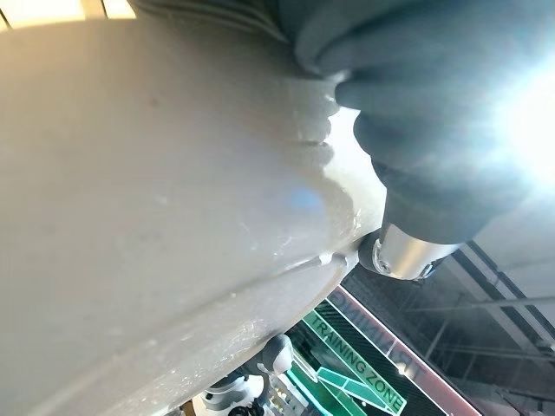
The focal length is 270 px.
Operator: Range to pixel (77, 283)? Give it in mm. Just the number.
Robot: 110
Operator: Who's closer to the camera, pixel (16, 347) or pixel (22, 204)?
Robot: pixel (22, 204)
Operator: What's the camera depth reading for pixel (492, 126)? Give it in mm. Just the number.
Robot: 92
